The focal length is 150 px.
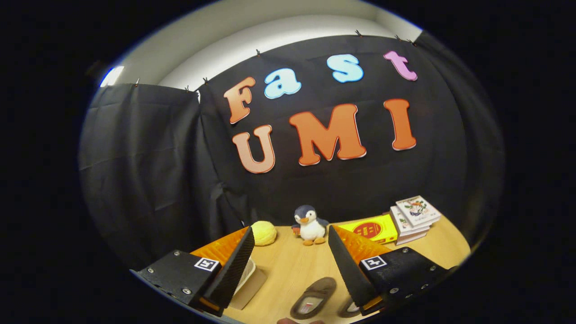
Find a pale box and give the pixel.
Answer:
[248,281]

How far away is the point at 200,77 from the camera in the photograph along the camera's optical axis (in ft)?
3.612

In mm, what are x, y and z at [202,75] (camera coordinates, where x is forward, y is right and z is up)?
(1090, -1004, 1185)

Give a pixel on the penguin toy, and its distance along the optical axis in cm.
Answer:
(309, 225), 64.7 cm

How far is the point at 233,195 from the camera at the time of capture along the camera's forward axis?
3.621 ft

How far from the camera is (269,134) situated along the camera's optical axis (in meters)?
0.869

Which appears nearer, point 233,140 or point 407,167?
point 407,167

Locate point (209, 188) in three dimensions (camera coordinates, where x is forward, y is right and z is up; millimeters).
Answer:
(1004, -633, -179)

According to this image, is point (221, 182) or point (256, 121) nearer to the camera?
point (256, 121)

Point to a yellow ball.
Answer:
[263,232]

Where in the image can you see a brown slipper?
(313, 298)

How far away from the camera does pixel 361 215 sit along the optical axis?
776 mm

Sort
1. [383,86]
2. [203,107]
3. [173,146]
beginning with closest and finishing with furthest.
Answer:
[383,86], [173,146], [203,107]

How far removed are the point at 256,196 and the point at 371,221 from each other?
0.805 metres

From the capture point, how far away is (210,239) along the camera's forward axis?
889 mm

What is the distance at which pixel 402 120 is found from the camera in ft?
1.936

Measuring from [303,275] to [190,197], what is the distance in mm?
885

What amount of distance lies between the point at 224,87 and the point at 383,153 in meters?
1.236

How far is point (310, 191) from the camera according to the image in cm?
86.2

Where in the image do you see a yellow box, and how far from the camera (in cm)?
(373, 229), 53.5 cm

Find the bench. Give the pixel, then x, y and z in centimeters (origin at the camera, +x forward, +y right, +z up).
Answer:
(292,265), at (49.8, 0.2, -47.6)

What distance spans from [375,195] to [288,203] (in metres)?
0.542

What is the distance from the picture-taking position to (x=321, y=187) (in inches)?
32.77
